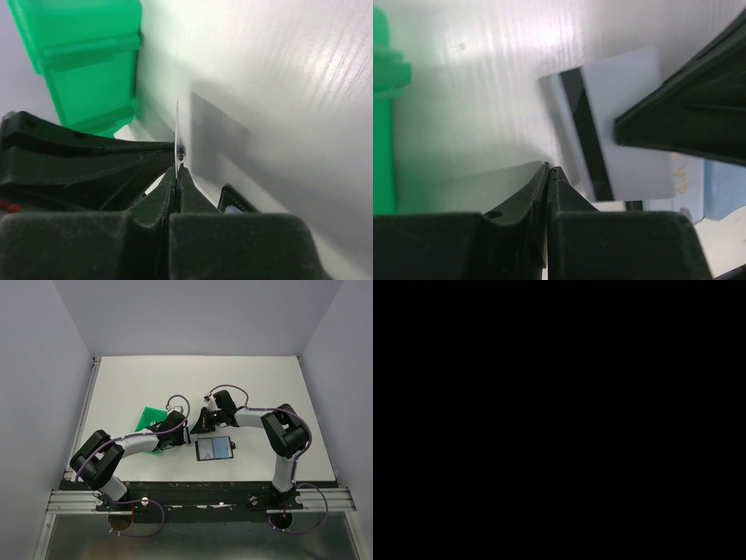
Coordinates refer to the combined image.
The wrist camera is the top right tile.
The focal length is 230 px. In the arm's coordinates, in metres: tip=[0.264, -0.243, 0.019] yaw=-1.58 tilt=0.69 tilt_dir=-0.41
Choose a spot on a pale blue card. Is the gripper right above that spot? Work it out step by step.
Pale blue card: pixel (725, 187)
Spot straight below the gripper: (549, 169)
Offset right in the picture ~ 0.151 m
Offset up in the picture ~ -0.030 m
Picture right, in the arm's axes = (cos(yaw), sin(yaw)) = (cos(-1.58), sin(-1.58)) = (-0.009, -1.000)
Picture up, in the arm's axes = (-sin(yaw), cos(yaw)) = (1.000, -0.009)
Move = offset right * picture right + offset up * picture up = 0.151 * (-0.009, -1.000) + (-0.030) * (1.000, -0.009) = (-0.031, -0.151) m
Target = tip + move = (0.264, -0.243) + (-0.031, -0.151) = (0.233, -0.394) m
Length of the move = sqrt((-0.031)**2 + (-0.151)**2) = 0.154 m
Lined up (within 0.02 m)? 0.154 >= 0.02, so no
